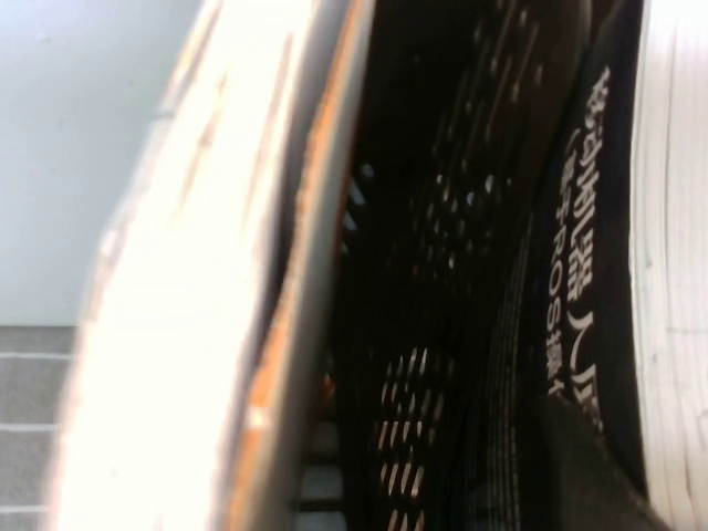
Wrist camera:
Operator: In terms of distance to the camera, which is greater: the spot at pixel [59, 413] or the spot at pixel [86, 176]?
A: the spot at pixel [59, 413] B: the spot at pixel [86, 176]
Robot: A
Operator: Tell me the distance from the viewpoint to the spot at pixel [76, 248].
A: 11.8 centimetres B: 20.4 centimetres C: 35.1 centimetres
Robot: C
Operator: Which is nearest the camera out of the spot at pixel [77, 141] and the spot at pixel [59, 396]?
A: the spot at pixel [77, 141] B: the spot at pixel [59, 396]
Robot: A
